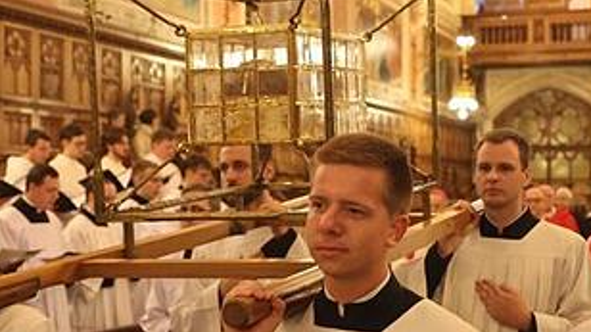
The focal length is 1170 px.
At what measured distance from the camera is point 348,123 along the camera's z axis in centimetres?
352

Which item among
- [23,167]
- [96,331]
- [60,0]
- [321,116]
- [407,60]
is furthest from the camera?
[407,60]

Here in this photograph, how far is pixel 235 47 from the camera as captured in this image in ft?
11.2

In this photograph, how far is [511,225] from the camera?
4462 millimetres

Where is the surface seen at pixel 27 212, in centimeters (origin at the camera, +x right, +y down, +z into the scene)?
(-177, 31, 779)

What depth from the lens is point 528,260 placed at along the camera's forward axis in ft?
14.5

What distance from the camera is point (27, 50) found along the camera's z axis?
11562 millimetres

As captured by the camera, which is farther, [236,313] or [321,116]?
[321,116]

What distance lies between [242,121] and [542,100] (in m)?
24.5

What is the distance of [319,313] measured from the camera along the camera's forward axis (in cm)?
258

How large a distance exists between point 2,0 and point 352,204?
933 cm

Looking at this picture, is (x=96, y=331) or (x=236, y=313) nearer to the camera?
(x=236, y=313)

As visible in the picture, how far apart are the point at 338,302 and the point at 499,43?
24366mm

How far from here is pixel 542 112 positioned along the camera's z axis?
27.1 meters

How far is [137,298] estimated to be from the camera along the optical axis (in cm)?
865

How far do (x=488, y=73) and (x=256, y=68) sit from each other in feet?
79.9

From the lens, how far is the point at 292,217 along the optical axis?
324 centimetres

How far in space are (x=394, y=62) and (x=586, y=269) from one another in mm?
18499

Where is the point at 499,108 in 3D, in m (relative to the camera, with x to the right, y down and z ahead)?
(4.71, -1.32, 27.16)

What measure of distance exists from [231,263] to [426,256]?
1.60m

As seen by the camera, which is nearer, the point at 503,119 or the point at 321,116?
the point at 321,116

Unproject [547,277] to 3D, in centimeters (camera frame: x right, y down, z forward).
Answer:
(95, 42, 438)

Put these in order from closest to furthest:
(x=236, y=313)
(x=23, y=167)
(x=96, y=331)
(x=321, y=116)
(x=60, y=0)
1. (x=236, y=313)
2. (x=321, y=116)
3. (x=96, y=331)
4. (x=23, y=167)
5. (x=60, y=0)
